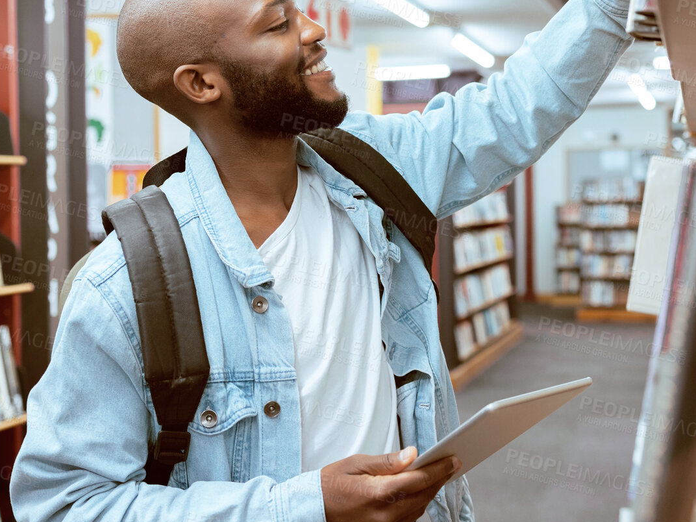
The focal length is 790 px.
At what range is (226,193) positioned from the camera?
1.18 m

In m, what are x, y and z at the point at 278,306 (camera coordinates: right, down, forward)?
(-0.10, 0.06, 1.12)

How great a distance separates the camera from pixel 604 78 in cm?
126

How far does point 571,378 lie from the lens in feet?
21.5

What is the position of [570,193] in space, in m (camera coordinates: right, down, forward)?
(3.51, -1.07, 12.50)

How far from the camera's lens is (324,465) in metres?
1.10

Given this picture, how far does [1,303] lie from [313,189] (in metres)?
1.84

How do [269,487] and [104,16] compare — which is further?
[104,16]

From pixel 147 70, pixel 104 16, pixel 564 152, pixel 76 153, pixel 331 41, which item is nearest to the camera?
pixel 147 70

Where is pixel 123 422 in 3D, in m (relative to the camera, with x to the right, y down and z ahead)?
(-0.29, 0.21, 1.02)

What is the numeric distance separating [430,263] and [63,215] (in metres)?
1.92

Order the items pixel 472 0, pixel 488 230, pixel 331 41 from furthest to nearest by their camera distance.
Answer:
pixel 488 230
pixel 472 0
pixel 331 41

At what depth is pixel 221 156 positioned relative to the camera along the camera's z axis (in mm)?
1275

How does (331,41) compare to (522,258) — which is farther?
(522,258)

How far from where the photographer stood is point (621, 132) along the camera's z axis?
12.4 m

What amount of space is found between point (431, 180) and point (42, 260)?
187 centimetres

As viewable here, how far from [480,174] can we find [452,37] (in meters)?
7.19

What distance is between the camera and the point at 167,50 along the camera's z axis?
1223 mm

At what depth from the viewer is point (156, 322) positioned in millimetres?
1027

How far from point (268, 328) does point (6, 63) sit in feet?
6.90

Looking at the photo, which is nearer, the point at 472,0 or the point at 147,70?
the point at 147,70

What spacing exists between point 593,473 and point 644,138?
30.2ft

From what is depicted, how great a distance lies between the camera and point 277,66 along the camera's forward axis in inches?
46.9
